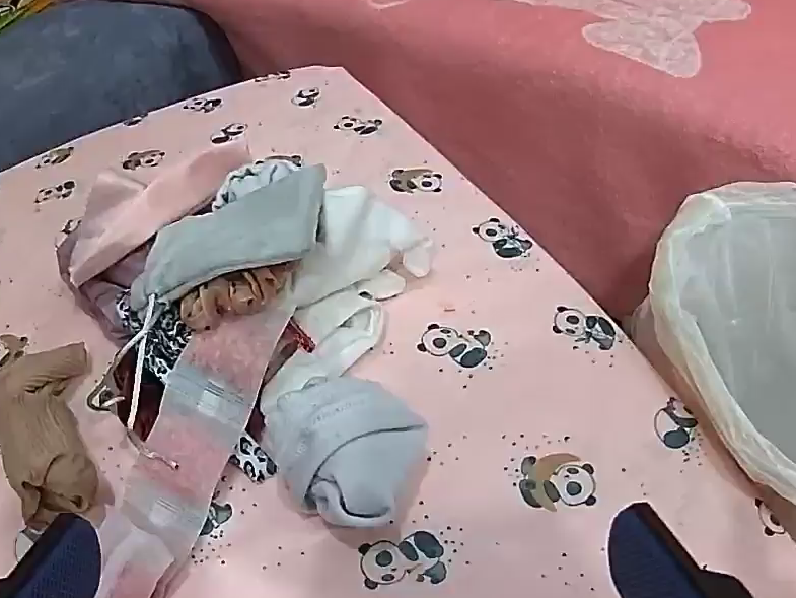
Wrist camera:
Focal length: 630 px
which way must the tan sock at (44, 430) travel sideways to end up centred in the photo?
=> Right.
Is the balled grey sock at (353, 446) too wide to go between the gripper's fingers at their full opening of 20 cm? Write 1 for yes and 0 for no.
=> 0
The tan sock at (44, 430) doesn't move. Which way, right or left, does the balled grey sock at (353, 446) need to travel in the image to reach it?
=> Left.
